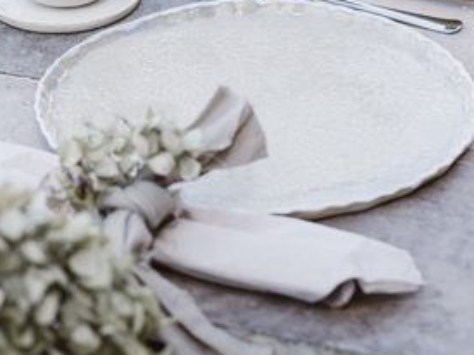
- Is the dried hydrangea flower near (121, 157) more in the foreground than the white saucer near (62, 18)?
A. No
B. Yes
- B
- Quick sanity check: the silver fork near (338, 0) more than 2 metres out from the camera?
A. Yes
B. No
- B
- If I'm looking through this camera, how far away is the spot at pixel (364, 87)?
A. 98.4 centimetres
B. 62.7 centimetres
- A
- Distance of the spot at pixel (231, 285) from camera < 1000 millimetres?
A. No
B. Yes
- B
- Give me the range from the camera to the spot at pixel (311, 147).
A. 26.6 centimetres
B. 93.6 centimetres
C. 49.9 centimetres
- B
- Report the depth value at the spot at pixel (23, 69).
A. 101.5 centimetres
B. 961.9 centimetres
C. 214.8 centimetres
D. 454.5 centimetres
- A
